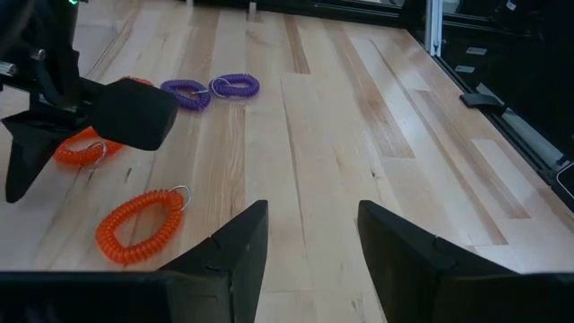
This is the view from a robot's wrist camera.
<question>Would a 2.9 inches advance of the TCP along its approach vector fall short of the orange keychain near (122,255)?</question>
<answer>Nope</answer>
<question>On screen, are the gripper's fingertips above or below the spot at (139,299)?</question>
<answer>Above</answer>
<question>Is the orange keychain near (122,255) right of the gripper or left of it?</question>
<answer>Left</answer>
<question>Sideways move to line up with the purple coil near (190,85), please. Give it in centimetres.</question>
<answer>Left by 12.2 centimetres</answer>
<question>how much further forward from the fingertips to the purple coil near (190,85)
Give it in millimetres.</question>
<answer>241 millimetres</answer>
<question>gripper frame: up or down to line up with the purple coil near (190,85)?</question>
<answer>Up</answer>
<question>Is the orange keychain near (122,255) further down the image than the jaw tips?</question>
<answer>Yep</answer>
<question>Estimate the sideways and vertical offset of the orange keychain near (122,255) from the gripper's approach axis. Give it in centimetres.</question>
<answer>Left by 11.9 centimetres; down by 6.5 centimetres</answer>
